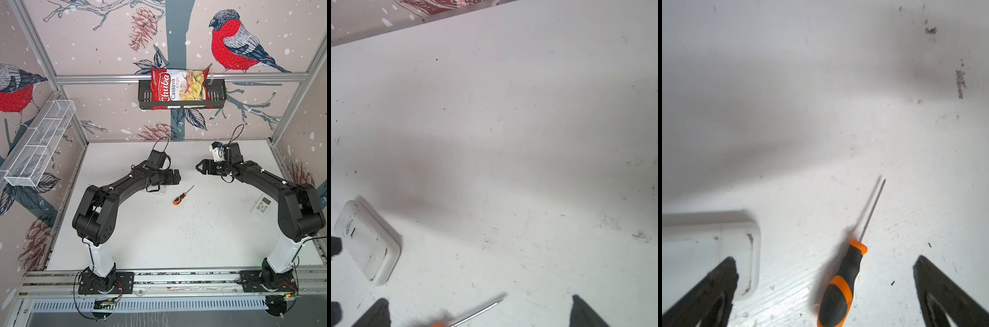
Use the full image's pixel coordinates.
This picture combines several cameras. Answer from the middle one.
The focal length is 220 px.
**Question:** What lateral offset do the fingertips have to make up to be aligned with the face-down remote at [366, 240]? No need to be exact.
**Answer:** 0.15 meters to the left.

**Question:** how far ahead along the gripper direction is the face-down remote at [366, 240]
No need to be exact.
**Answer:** 0.17 meters.

